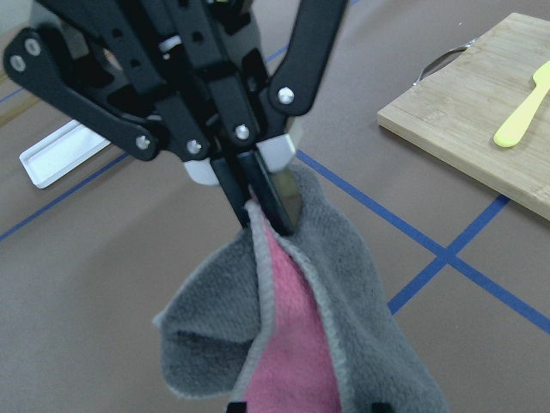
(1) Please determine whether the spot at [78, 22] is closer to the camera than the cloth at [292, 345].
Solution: Yes
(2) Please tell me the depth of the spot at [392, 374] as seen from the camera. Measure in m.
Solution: About 0.145 m
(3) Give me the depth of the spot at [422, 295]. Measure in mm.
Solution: About 320 mm
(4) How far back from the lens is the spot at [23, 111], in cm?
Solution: About 71.7 cm
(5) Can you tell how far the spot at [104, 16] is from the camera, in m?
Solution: About 0.117 m
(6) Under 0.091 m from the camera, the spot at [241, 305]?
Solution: No
